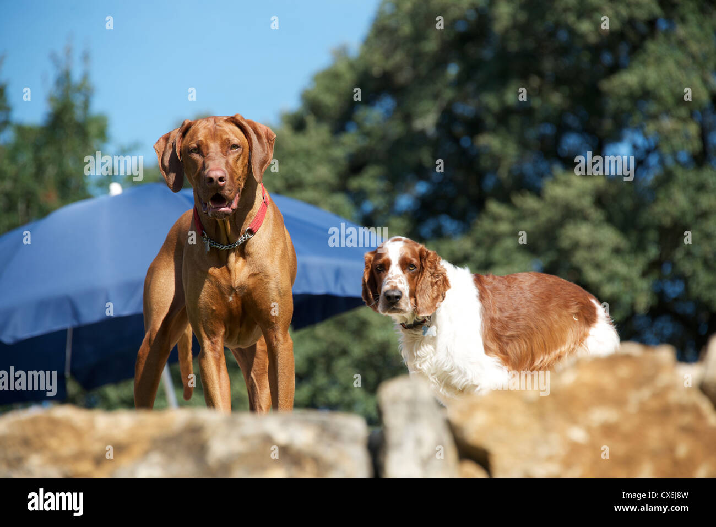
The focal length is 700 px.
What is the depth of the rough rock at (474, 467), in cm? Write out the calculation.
Edges: (459, 472), (488, 472)
Actual size ≈ 10.6 cm
Size in pixels = 488 - 459 = 29 px
Depth = focal length * actual size / size in pixels = 700 * 10.6 / 29 = 255.9 cm
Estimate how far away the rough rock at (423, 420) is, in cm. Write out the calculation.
Edges: (417, 377), (417, 477)
Actual size ≈ 35.7 cm
Size in pixels = 477 - 377 = 100 px
Depth = focal length * actual size / size in pixels = 700 * 35.7 / 100 = 249.9 cm
